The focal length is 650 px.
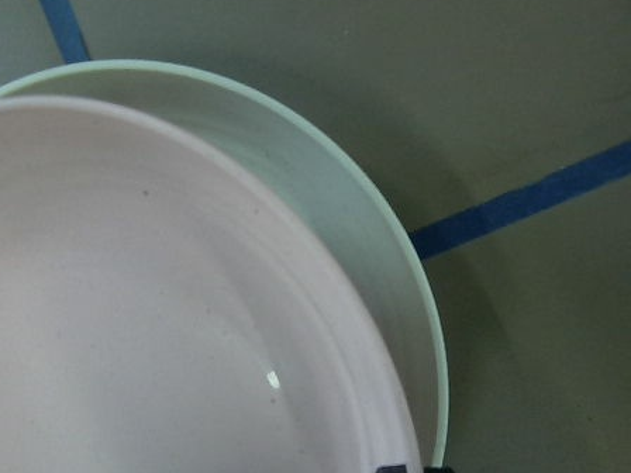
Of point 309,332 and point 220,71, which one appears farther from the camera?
point 220,71

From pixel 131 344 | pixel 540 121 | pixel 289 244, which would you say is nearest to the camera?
pixel 289 244

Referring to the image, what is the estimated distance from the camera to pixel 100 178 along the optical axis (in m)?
0.208

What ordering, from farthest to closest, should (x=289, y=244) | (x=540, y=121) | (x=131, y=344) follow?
(x=131, y=344) > (x=540, y=121) > (x=289, y=244)

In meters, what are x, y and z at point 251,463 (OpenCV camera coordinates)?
(-0.021, 0.076, 0.216)

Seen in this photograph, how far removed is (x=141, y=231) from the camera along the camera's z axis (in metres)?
0.217

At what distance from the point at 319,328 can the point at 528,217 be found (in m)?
0.077

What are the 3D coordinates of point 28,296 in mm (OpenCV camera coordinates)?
(-99, 21, 232)

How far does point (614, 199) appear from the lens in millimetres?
201

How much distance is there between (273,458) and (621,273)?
12.8cm

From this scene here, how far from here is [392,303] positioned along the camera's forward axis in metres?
0.200

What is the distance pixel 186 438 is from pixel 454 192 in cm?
12.3

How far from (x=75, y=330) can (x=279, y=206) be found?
0.099m

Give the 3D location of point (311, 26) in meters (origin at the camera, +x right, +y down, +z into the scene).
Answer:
(-0.001, -0.070, 0.220)

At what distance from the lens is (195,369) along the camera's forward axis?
222mm

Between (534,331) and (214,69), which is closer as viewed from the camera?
(534,331)

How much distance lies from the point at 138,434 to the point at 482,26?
7.02 inches

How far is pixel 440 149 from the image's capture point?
212 mm

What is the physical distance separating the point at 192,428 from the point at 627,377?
14.5 centimetres

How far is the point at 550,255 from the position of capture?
20.5cm

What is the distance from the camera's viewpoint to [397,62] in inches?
8.45

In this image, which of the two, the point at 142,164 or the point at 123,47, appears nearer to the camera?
the point at 142,164

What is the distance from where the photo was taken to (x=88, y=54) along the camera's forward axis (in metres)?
0.237
